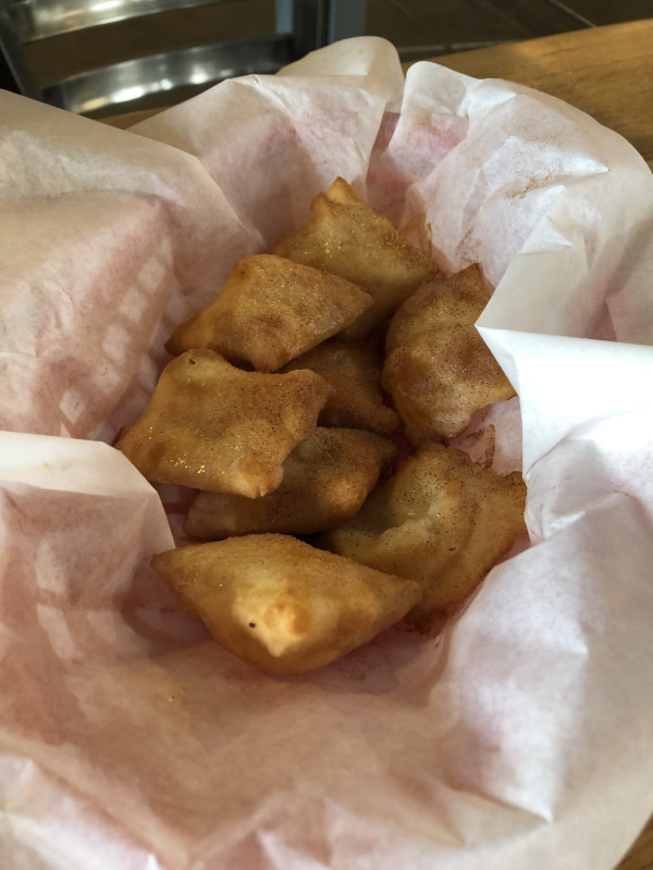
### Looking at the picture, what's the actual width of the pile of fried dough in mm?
137 mm.

